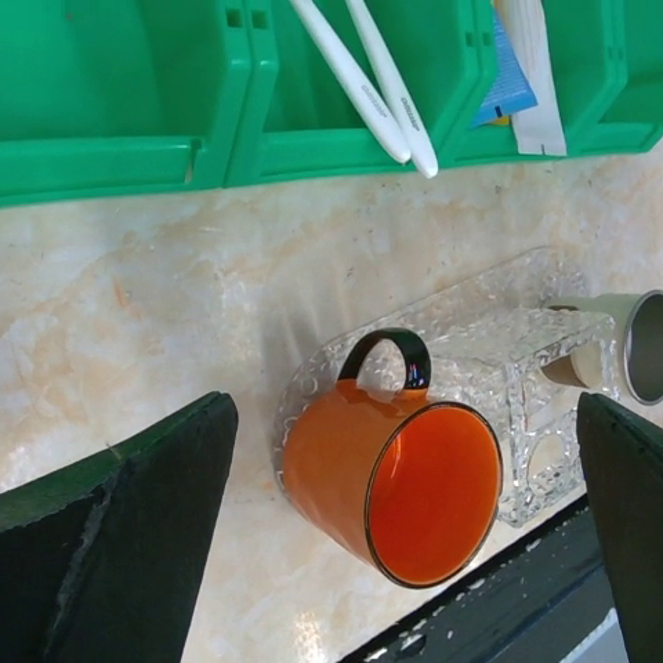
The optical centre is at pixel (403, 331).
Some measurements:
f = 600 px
> What is the position of the orange steel-lined mug in centimetres, measured from the camera along the axes x right, y down, z forward?
(-1.0, 5.6, 25.7)
